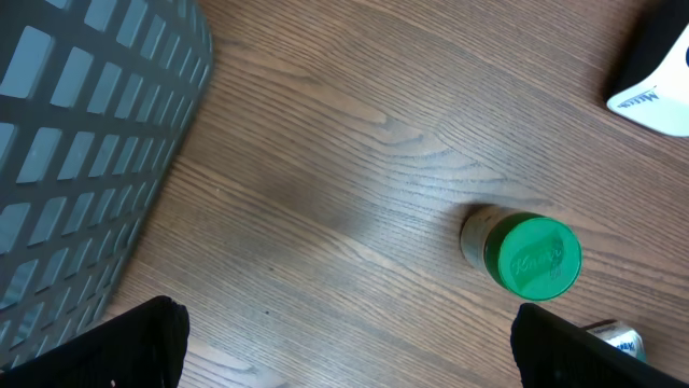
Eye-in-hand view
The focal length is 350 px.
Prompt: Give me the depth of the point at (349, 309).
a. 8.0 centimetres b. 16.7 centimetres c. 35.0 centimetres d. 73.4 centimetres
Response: c

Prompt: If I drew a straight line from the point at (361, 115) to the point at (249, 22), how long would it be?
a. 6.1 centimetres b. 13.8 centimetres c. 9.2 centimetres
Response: b

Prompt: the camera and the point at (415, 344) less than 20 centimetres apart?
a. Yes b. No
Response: b

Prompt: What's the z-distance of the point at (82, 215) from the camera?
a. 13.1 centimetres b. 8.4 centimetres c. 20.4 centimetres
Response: c

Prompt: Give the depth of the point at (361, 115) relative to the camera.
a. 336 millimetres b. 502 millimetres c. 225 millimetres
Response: a

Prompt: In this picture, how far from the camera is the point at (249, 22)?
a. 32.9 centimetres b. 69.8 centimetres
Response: a

